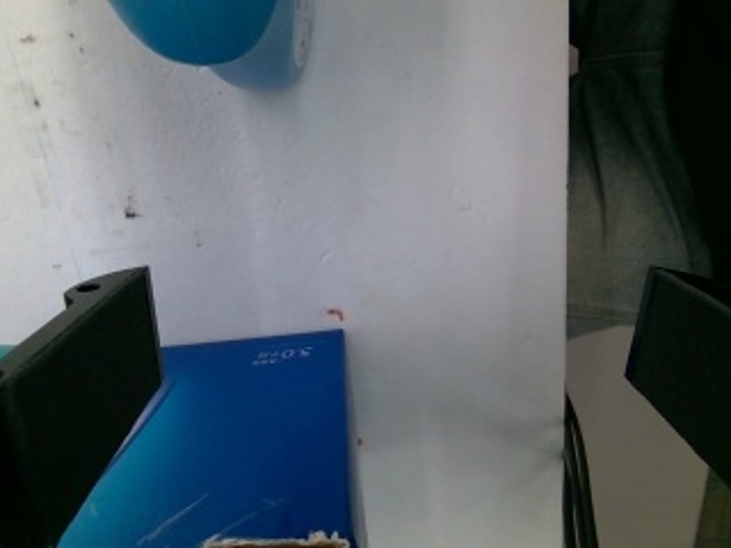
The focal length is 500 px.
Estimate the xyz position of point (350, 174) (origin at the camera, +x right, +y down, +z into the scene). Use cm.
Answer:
(-0.9, -5.7, 28.5)

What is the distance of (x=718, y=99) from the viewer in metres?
0.35

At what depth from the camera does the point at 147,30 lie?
0.12m

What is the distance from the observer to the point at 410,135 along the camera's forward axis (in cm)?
28.1

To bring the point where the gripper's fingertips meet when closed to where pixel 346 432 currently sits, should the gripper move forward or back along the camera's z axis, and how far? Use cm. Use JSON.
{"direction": "forward", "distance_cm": 10.0}

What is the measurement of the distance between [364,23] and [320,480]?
225mm

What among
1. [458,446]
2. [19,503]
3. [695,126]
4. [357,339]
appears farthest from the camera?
[695,126]

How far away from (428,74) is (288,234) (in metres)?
0.12

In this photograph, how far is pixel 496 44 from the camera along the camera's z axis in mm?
271

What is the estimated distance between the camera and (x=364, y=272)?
30.3 cm

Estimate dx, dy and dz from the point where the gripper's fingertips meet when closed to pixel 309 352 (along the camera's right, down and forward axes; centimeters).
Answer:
(-3.8, 4.3, 17.1)

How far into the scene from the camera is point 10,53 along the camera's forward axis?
0.26 meters

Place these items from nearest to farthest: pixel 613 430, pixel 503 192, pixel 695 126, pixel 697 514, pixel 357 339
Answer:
pixel 503 192, pixel 357 339, pixel 695 126, pixel 613 430, pixel 697 514

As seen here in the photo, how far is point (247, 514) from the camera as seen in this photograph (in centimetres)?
16.9

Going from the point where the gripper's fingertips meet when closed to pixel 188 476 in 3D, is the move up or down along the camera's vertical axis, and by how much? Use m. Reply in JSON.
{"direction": "down", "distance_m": 0.077}

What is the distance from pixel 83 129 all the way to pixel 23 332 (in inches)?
5.27

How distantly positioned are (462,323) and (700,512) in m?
1.25

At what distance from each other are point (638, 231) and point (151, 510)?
39.4 cm

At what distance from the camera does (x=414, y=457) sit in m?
0.34

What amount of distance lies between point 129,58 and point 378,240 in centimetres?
16.9

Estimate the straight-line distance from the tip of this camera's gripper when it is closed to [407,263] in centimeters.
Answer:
19.2

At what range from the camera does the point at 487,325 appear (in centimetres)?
31.8

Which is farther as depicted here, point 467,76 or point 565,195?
point 565,195

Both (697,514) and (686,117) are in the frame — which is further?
(697,514)

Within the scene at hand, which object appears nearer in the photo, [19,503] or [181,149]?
[19,503]

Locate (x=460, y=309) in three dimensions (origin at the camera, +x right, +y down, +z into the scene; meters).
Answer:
(0.059, 0.022, 0.314)

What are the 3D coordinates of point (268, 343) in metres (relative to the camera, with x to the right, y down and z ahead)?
(-0.059, 0.042, 0.300)
